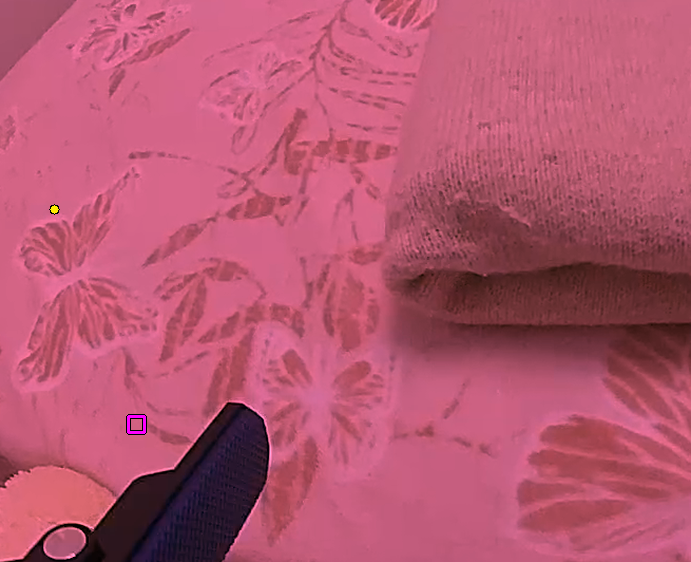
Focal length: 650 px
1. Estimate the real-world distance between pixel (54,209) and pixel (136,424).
17.4 cm
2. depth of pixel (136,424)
27.5 cm
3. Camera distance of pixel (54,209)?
38.2 cm
